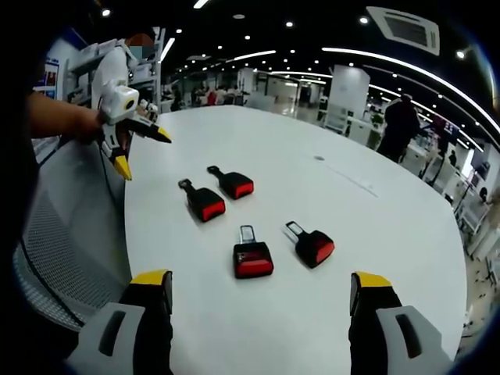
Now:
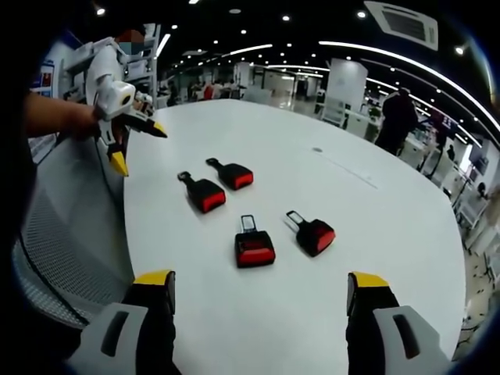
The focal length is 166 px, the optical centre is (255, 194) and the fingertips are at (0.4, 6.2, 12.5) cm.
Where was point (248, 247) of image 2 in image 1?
[247, 258]
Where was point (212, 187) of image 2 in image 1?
[212, 196]
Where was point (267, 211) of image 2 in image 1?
[267, 221]
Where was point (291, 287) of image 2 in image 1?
[289, 298]
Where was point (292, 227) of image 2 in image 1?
[291, 238]
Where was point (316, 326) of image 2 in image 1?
[314, 335]
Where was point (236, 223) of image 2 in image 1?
[235, 233]
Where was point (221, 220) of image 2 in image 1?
[220, 230]
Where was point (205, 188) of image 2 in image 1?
[205, 197]
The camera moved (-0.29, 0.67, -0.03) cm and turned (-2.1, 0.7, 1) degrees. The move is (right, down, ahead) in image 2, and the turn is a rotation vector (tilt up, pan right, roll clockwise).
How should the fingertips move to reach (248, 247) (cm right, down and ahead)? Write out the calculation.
Match in image 1: (247, 258)
Lens distortion: small
Corrected for the turn = (247, 258) rotated by (2.1, -0.7, -1) degrees = (246, 251)
Disparity in y = 251 - 247 = 4 px, too small to triangulate
Depth ≈ 20.7 cm
Right of the camera ≈ -0.8 cm
Down from the camera ≈ 7.0 cm
Offset = (right, down, depth) - fingertips = (-0.8, 7.0, 20.7) - (0.4, 6.2, 12.5) = (-1.2, 0.8, 8.2) cm
Would the fingertips close on that exact spot? no
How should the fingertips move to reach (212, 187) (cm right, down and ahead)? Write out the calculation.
Match in image 1: (212, 196)
Lens distortion: small
Corrected for the turn = (212, 196) rotated by (2.1, -0.7, -1) degrees = (210, 191)
Disparity in y = 191 - 187 = 4 px, too small to triangulate
Depth ≈ 29.6 cm
Right of the camera = (x - centre x) · depth / focal length = (212 - 255) · 29.6 / 166 = -7.7 cm
Down from the camera = (y - centre y) · depth / focal length = (187 - 194) · 29.6 / 166 = -1.2 cm
Offset = (right, down, depth) - fingertips = (-7.7, -1.2, 29.6) - (0.4, 6.2, 12.5) = (-8.1, -7.4, 17.1) cm
Would the fingertips close on that exact spot? no
